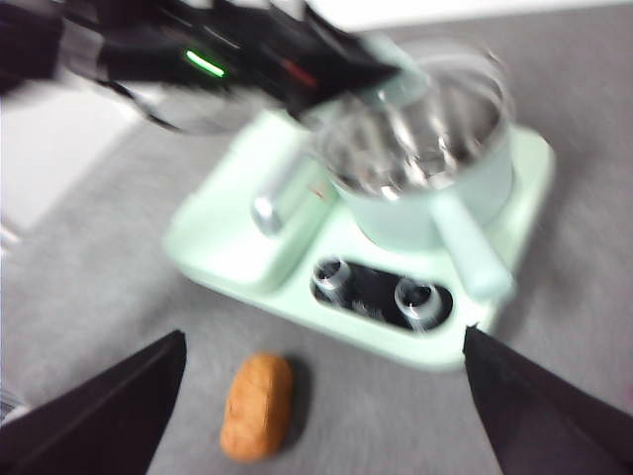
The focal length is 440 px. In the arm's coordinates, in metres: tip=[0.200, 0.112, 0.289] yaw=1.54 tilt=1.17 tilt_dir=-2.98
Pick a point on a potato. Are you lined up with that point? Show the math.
Potato: at (258, 400)
Where the gripper would land, going straight down: below the image
Error right in the image ≈ -0.159 m
Error up in the image ≈ 0.096 m
Image right, in the arm's axes = (cos(yaw), sin(yaw)) = (cos(1.54), sin(1.54)) = (0.031, 1.000)
Image up, in the arm's axes = (-sin(yaw), cos(yaw)) = (-1.000, 0.031)
Move = error right × image right + error up × image up = -0.159 × (0.031, 1.000) + 0.096 × (-1.000, 0.031) = (-0.101, -0.156) m
New position = tip + move = (0.200, 0.112) + (-0.101, -0.156) = (0.099, -0.044) m
Distance to move = √((-0.101)² + (-0.156)²) = 0.186 m
Lined up (within 0.02 m)? 0.186 ≥ 0.02, so no
